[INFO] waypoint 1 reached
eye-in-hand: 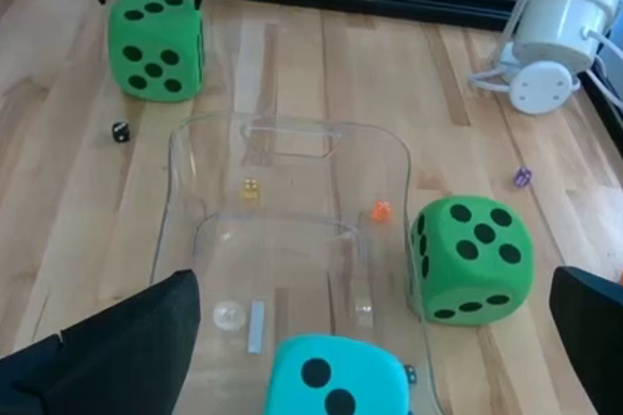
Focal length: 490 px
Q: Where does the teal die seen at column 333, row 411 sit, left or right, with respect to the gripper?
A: left
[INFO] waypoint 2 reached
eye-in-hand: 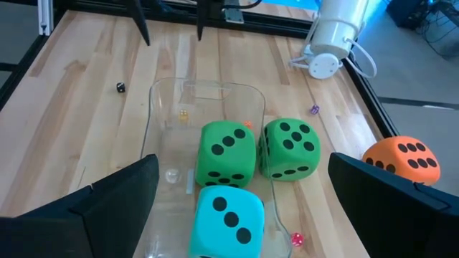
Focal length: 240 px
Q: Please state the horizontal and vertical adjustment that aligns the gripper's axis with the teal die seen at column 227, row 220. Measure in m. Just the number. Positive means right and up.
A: -0.011, -0.132
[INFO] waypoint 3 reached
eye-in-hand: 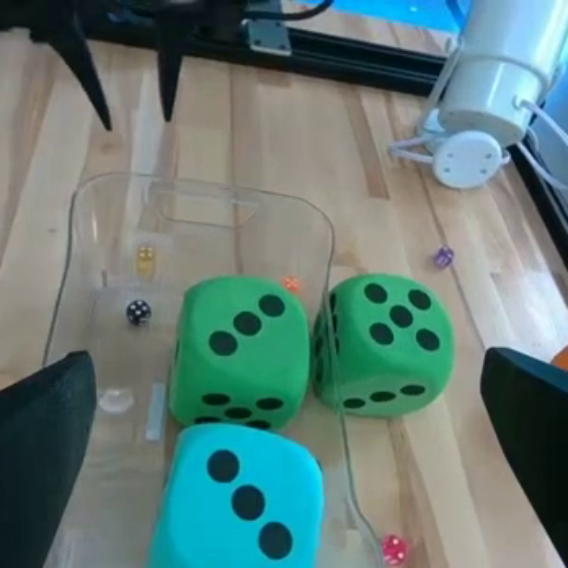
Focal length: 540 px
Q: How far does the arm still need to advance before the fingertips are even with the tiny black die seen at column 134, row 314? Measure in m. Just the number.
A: 0.267
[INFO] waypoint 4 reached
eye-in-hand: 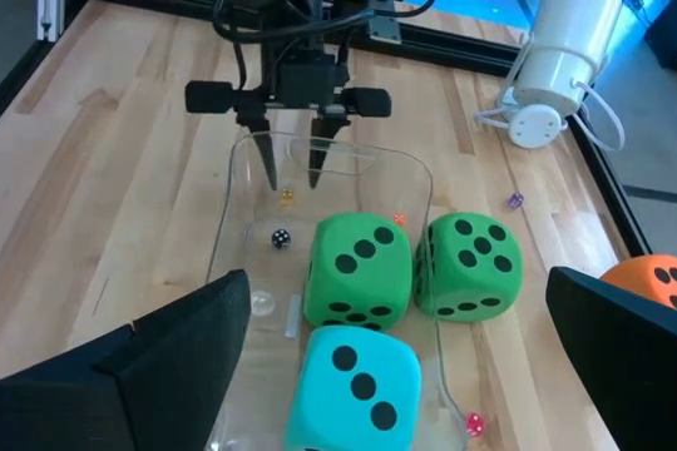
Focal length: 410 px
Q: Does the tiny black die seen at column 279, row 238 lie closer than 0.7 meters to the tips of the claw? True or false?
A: true
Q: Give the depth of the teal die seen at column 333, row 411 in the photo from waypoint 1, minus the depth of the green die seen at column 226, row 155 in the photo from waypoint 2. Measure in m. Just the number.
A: -0.051
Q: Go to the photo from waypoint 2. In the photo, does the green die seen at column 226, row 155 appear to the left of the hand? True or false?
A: true
